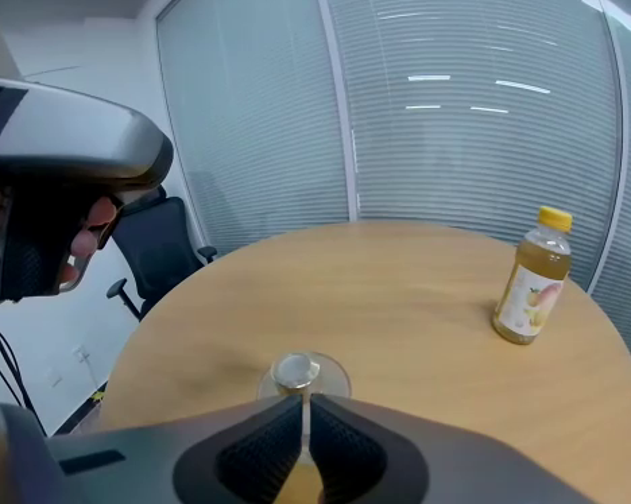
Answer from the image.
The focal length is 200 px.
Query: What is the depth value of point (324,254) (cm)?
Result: Maybe 54.5cm.
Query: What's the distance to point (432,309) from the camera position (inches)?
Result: Somewhere near 11.0in.
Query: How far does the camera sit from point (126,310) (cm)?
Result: About 100.8cm.
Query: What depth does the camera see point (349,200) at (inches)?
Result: The camera is 33.6in from point (349,200).
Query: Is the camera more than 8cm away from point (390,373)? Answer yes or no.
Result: yes
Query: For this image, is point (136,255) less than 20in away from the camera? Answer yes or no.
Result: no
